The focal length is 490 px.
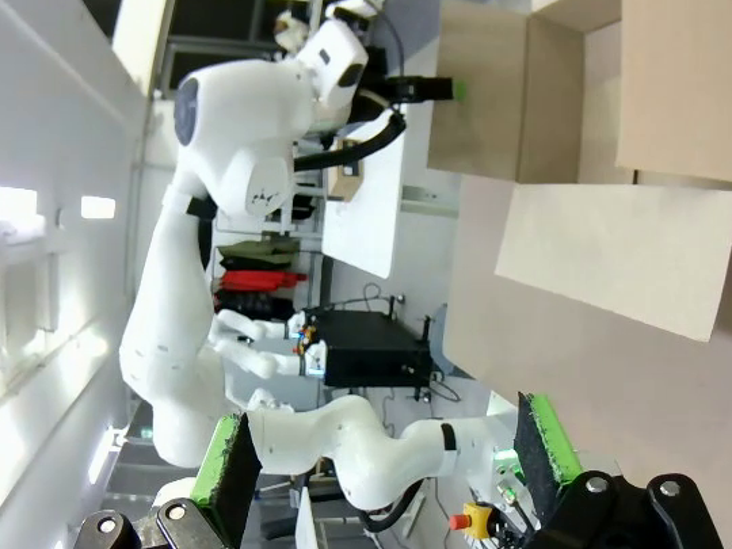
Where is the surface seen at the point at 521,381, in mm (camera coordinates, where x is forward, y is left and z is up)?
(748, -247, -168)

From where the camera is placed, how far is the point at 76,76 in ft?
9.548

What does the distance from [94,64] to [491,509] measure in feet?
12.965

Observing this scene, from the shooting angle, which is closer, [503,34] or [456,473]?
[503,34]

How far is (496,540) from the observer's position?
934 mm

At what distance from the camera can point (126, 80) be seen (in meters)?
4.124

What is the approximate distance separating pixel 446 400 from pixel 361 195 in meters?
1.377

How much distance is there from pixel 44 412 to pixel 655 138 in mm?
3434

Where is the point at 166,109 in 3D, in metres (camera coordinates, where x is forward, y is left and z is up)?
(5.155, 2.280, 1.919)

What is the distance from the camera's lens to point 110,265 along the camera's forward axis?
4.280 metres

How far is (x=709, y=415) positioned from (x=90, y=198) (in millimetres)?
4182

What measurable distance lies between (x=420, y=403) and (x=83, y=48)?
3455 millimetres

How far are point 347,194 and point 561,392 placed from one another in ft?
4.907

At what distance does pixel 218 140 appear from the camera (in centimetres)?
46.4

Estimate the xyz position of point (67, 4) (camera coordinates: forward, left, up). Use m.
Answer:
(2.474, 1.936, 1.794)

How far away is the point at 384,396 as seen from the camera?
365.9 cm

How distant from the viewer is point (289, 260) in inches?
207.49

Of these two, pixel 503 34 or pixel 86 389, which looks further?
pixel 86 389

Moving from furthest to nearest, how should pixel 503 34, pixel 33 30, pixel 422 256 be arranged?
pixel 422 256 → pixel 33 30 → pixel 503 34

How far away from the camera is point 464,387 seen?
254.8 cm

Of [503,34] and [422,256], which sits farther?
[422,256]

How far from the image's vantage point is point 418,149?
10.674 feet

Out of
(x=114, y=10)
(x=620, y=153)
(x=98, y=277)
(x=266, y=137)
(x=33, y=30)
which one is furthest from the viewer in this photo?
(x=114, y=10)
